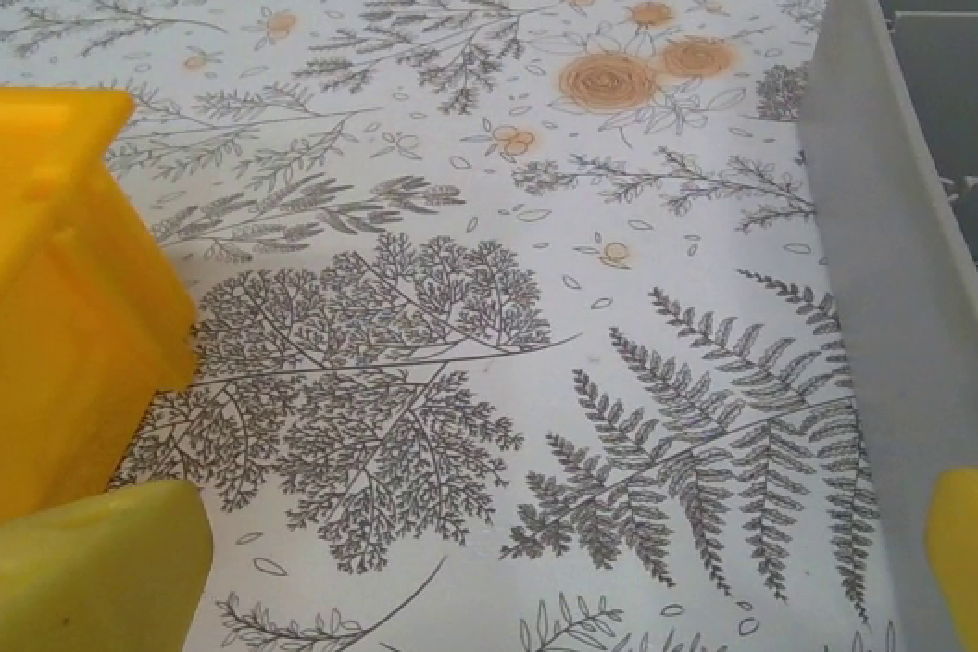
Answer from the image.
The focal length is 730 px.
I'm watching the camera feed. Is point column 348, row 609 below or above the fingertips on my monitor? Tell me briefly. Point column 348, row 609 appears below the fingertips in the picture.
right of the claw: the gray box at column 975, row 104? Yes.
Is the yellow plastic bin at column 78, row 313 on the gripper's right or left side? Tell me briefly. That's left.
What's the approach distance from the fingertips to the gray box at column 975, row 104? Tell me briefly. Approx. 12.7cm.
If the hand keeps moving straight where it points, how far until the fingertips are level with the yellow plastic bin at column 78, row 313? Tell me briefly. About 6.6cm.
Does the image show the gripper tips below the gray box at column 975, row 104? Yes.
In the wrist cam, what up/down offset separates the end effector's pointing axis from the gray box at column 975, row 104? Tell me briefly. Shift 2.0cm up to line up.
